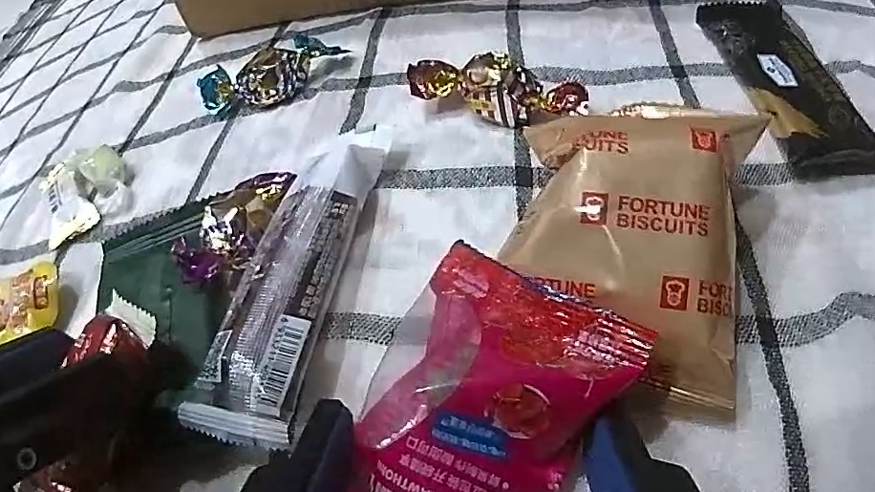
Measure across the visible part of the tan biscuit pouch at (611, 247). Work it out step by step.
Physical span ≈ 5.2 cm
Endpoints: (510, 236), (734, 262)
Apparent span = √((734 - 510)² + (262 - 236)²) = 226 px
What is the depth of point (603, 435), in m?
0.10
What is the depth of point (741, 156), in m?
0.13
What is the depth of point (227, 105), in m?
0.23
